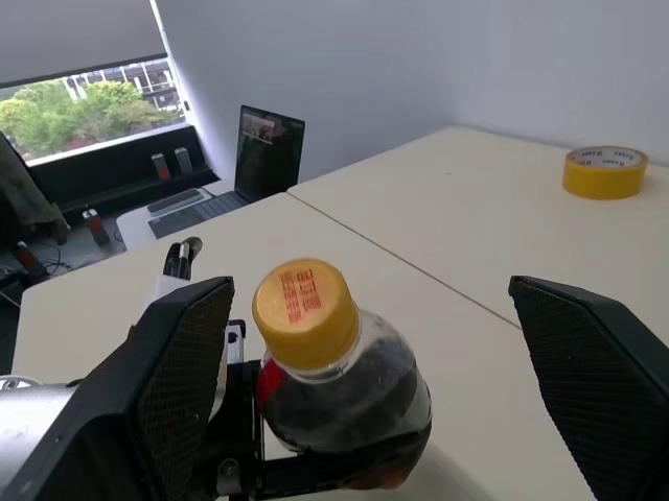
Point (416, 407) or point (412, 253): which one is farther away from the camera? Point (412, 253).
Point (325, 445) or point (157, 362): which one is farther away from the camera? Point (325, 445).
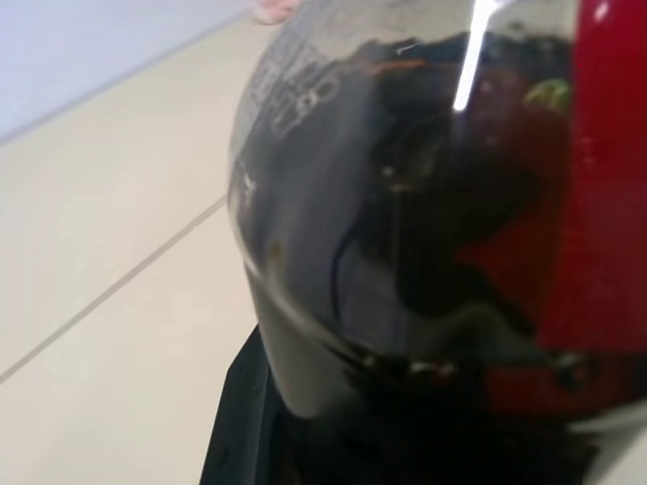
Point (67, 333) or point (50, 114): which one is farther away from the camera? Point (50, 114).
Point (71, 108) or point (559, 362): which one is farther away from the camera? Point (71, 108).
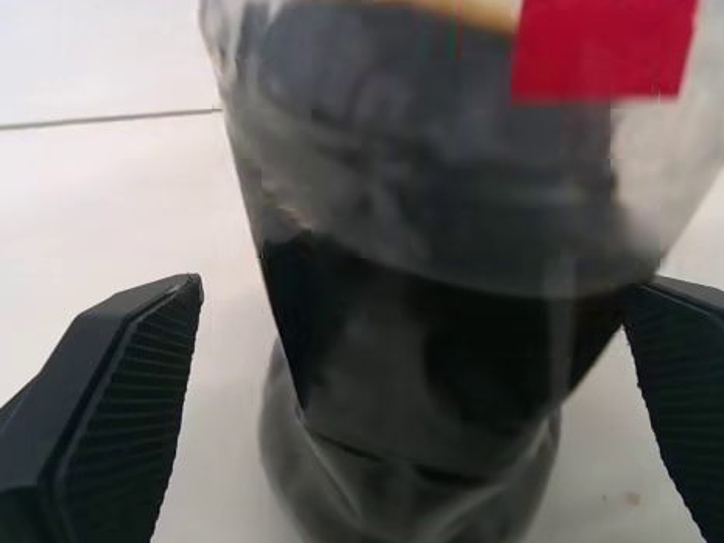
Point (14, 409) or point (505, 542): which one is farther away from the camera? Point (505, 542).
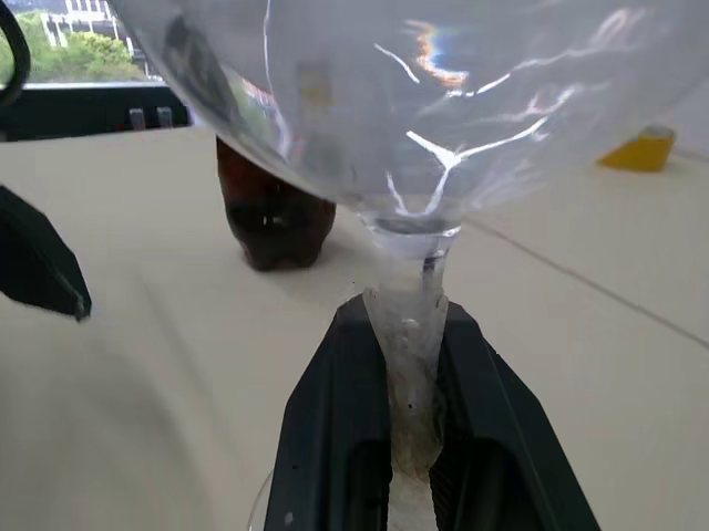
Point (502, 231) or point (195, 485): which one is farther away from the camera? Point (502, 231).
